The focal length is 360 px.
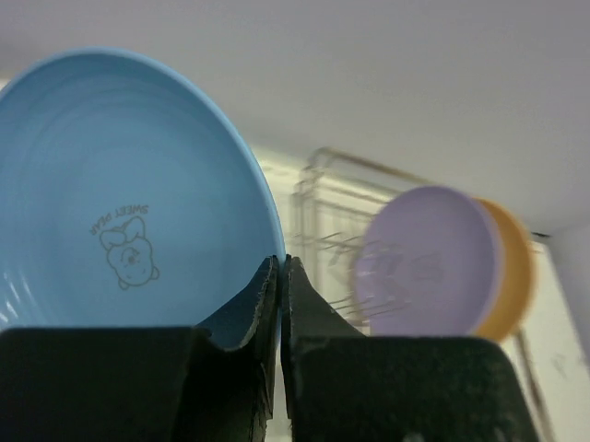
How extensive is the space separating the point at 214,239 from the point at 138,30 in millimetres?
328

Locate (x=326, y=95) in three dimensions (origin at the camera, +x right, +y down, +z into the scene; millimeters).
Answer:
(33, -162, 452)

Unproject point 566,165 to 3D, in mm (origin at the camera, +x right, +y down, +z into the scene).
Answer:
(441, -97, 590)

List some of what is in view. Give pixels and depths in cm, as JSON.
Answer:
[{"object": "plate", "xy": [120, 203], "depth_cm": 16.0}]

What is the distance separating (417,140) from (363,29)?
206 millimetres

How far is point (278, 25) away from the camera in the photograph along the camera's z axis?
36.7 centimetres

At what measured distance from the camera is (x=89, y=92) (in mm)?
149

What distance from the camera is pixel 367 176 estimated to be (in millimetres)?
597

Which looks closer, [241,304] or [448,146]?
[241,304]

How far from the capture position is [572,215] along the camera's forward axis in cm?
74.7

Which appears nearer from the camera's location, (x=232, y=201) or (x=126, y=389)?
(x=126, y=389)

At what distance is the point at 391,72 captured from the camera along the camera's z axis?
421 millimetres

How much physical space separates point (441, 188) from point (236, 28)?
28.6cm

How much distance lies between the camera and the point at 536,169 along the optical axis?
0.600 m

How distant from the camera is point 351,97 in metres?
0.456

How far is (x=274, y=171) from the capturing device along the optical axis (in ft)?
1.743

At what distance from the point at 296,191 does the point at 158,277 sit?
0.387 m

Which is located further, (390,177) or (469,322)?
(390,177)
